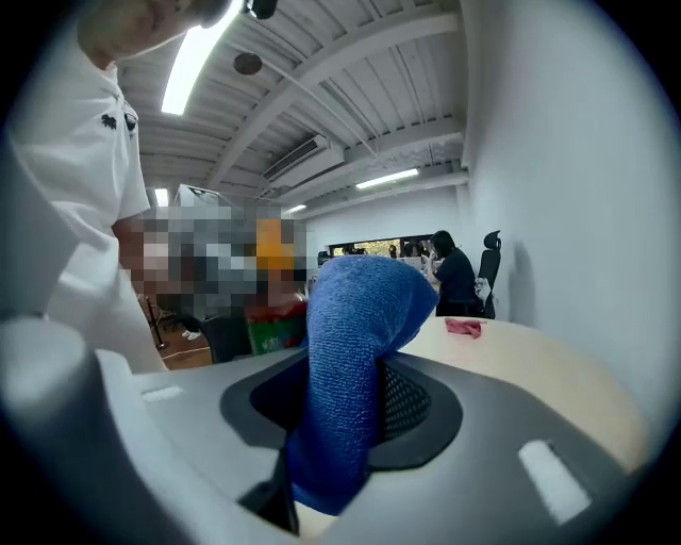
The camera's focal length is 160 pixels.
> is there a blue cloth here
yep
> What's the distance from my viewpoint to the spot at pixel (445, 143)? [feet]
6.9 ft
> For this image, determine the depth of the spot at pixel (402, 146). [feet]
6.6 ft
